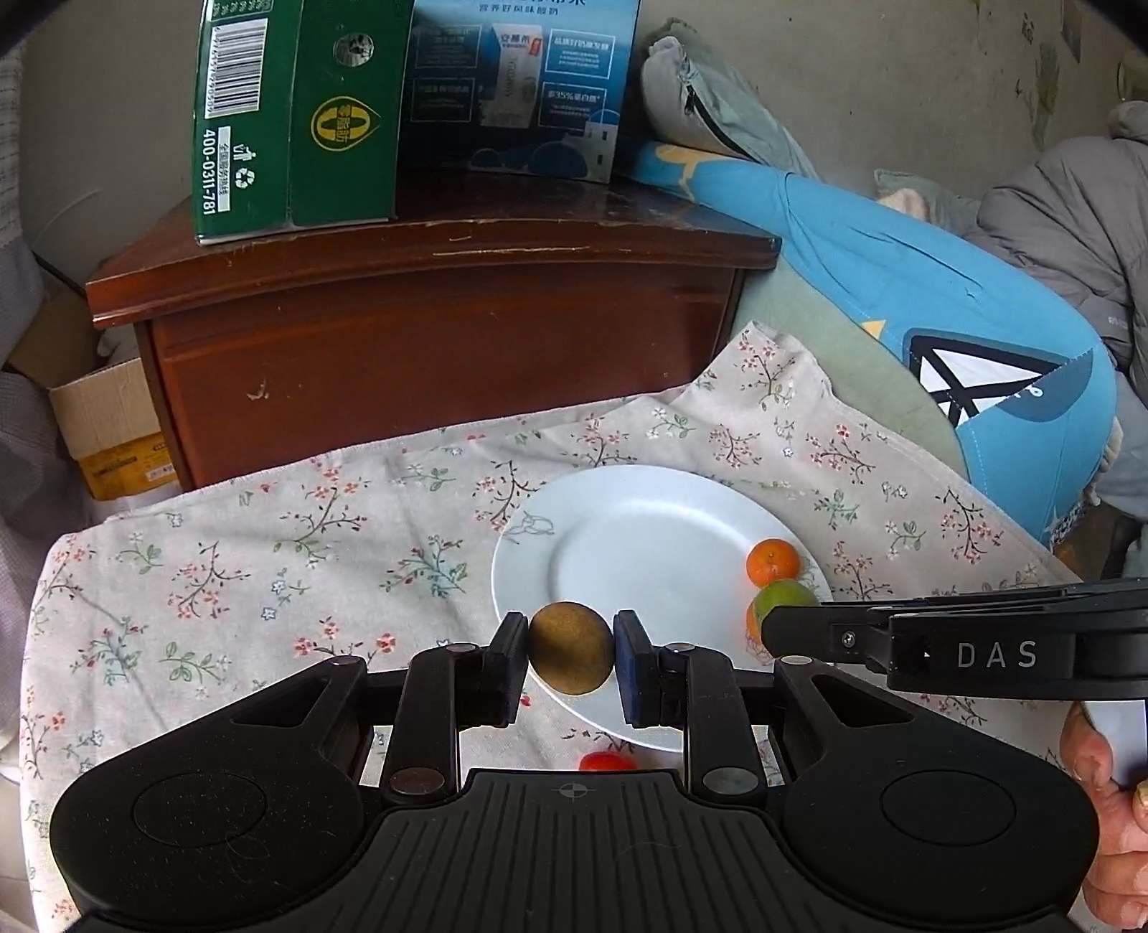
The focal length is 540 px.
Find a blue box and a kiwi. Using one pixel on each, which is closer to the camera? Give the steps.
Blue box: pixel (520, 89), depth: about 41.6 cm
Kiwi: pixel (567, 639), depth: about 13.8 cm
Depths: 13.8 < 41.6
Closer: kiwi
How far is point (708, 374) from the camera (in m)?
0.44
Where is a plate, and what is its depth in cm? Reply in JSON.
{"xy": [659, 542], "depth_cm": 33.4}
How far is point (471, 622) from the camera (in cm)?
27.4
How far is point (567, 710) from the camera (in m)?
0.24
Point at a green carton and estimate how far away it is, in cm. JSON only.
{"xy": [300, 82], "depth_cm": 17.8}
